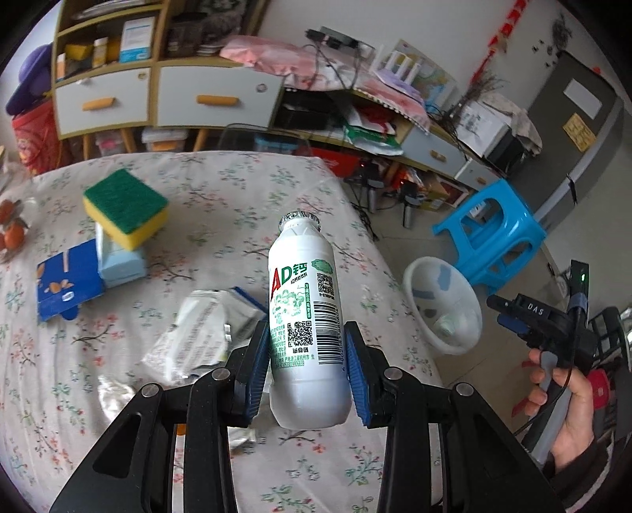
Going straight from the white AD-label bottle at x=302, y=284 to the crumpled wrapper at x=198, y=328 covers 11.3 cm.
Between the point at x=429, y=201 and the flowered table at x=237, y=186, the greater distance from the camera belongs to the point at x=429, y=201.
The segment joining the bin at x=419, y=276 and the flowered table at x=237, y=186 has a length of 35.3 cm.
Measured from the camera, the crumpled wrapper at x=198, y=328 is 17.3 cm away.
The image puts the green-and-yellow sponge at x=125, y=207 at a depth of 17.1 cm.
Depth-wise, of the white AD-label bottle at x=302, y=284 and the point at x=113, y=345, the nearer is the white AD-label bottle at x=302, y=284.
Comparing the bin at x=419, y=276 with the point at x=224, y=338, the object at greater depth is the bin at x=419, y=276.
